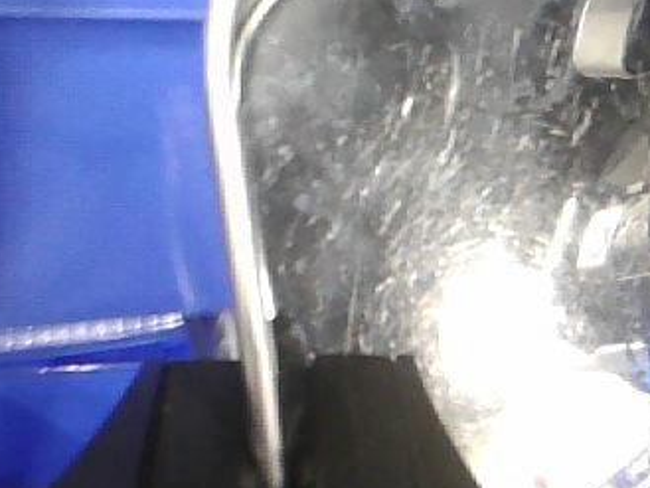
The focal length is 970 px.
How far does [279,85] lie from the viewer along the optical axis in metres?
0.148

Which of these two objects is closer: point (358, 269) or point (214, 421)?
point (214, 421)

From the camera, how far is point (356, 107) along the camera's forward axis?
15.2 centimetres

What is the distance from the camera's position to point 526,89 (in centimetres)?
16.3

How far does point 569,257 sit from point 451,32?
0.044 meters

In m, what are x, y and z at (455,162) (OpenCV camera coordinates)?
(0.021, -0.013, 0.160)

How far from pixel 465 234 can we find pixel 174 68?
0.196m

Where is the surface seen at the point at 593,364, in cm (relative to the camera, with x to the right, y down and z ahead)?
(4.5, 2.0, 17.4)

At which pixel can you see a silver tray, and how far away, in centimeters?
(542, 202), 16.7 centimeters

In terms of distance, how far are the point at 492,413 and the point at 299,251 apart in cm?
4.4

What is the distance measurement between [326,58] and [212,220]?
0.251 metres

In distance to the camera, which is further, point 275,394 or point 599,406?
point 599,406

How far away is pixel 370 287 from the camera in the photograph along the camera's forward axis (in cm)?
15.5

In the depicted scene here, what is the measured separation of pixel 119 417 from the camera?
3.96 inches

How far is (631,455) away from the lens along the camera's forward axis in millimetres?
182

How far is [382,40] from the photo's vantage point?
152 millimetres

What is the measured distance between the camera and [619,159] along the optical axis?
0.172m

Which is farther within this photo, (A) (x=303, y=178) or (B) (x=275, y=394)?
(A) (x=303, y=178)
